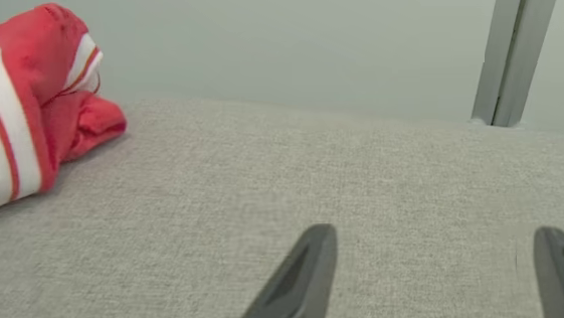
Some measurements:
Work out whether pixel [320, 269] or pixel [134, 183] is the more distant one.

Pixel [134, 183].

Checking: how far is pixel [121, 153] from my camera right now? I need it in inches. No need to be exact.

13 inches.

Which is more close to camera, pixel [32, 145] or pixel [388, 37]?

Pixel [32, 145].

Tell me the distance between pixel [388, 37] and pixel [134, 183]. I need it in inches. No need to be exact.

18 inches.

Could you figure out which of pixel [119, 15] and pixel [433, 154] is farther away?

Pixel [119, 15].

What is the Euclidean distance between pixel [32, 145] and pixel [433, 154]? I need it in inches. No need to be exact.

9 inches.

